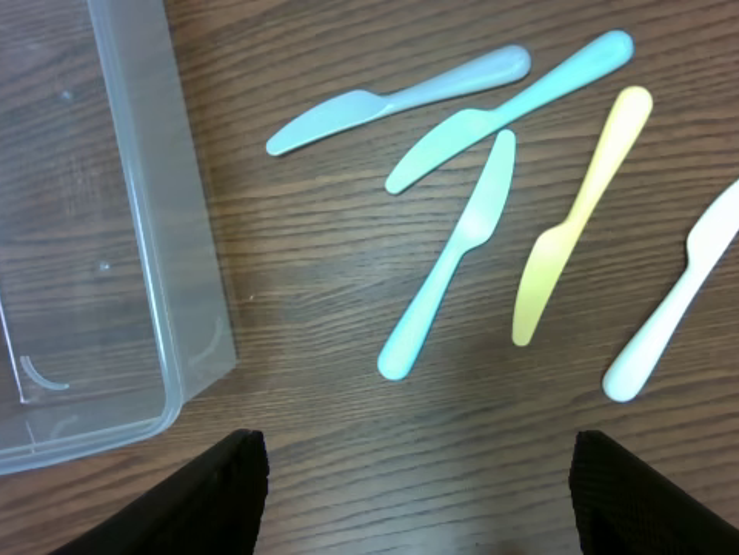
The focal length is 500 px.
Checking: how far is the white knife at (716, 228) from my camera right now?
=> 0.303 m
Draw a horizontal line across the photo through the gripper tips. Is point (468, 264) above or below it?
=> above
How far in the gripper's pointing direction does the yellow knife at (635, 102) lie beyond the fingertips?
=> 0.248 m
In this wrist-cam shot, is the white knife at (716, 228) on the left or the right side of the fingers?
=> right
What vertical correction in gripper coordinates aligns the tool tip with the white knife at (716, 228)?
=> 0.029 m down
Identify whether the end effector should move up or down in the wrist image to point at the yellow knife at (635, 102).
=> up
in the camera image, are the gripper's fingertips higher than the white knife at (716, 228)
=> no
